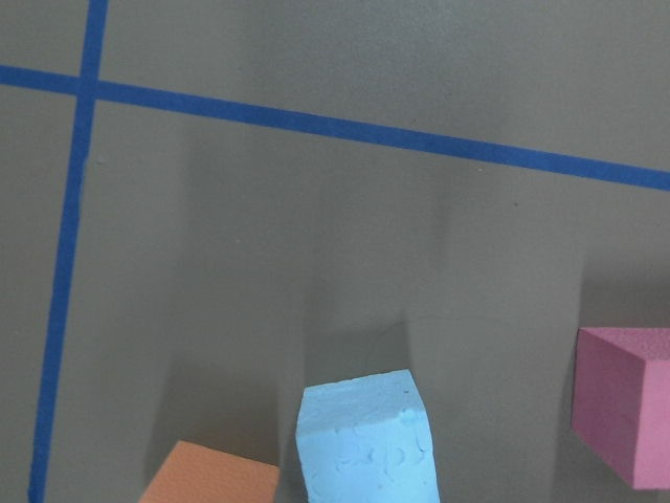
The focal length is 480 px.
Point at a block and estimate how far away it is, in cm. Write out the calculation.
Pixel: (363, 439)
Endpoints: (300, 456), (431, 434)
Size in the image = sqrt((431 - 300)**2 + (456 - 434)**2) = 133 px
True size ~ 5.9 cm
Depth = focal length * true size / size in the image = 480 * 5.9 / 133 = 21.3 cm
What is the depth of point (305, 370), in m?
0.273
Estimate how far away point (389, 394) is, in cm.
24.1
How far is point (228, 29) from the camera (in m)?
0.255
